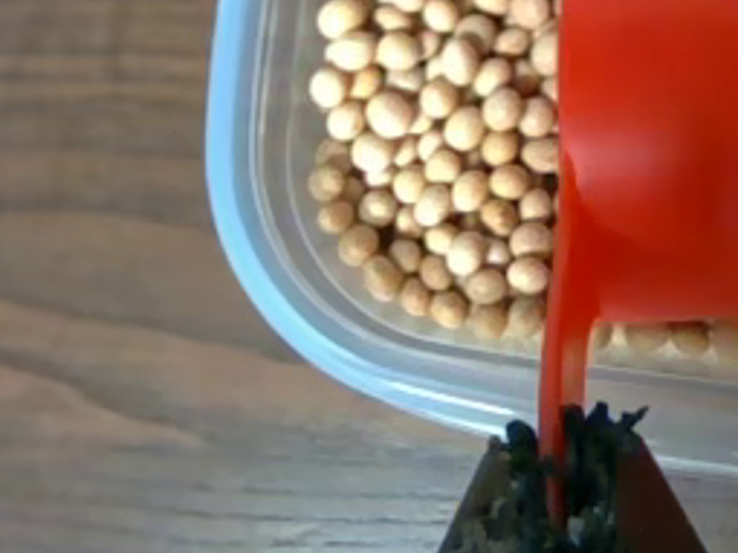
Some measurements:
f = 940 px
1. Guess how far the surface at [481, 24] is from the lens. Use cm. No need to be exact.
Roughly 15 cm from the viewpoint.
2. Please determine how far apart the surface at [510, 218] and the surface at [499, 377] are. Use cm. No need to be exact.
Roughly 3 cm in a straight line.
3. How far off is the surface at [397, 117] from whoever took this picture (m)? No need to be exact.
0.15 m.
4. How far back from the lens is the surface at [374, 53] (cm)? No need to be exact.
Maybe 15 cm.
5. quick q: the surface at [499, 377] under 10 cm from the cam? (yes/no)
No
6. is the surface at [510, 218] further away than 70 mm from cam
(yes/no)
Yes
